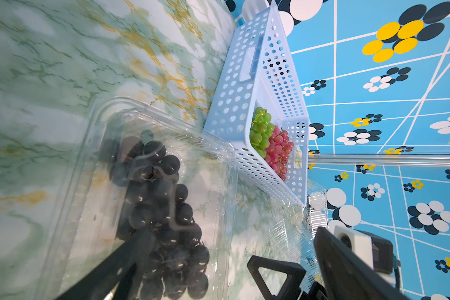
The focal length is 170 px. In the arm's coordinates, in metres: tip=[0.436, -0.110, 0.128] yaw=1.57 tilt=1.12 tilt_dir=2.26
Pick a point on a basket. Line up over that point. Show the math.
Basket: at (253, 84)
Spot straight below the gripper: (131, 211)
Error right in the picture ≈ 0.096 m
Error up in the picture ≈ 0.129 m
Picture right, in the arm's axes = (cos(yaw), sin(yaw)) = (cos(1.57), sin(1.57)) = (0.001, 1.000)
Picture up, in the arm's axes = (-sin(yaw), cos(yaw)) = (-1.000, 0.001)
Move = error right × picture right + error up × picture up = 0.096 × (0.001, 1.000) + 0.129 × (-1.000, 0.001) = (-0.129, 0.096) m
Goal = tip + move = (0.436, -0.110) + (-0.129, 0.096) = (0.307, -0.014) m
Length of the move = √((-0.129)² + 0.096²) = 0.161 m
Lined up before the move (within 0.02 m)? 0.161 ≥ 0.02, so no
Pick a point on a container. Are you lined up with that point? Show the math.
Container: at (110, 201)
Spot straight below the gripper: (131, 211)
Error right in the picture ≈ -0.012 m
Error up in the picture ≈ 0.009 m
Picture right, in the arm's axes = (cos(yaw), sin(yaw)) = (cos(1.57), sin(1.57)) = (0.001, 1.000)
Picture up, in the arm's axes = (-sin(yaw), cos(yaw)) = (-1.000, 0.001)
Move = error right × picture right + error up × picture up = -0.012 × (0.001, 1.000) + 0.009 × (-1.000, 0.001) = (-0.009, -0.012) m
Goal = tip + move = (0.436, -0.110) + (-0.009, -0.012) = (0.427, -0.122) m
Length of the move = √((-0.009)² + (-0.012)²) = 0.015 m
Lined up (within 0.02 m)? 0.015 < 0.02, so yes
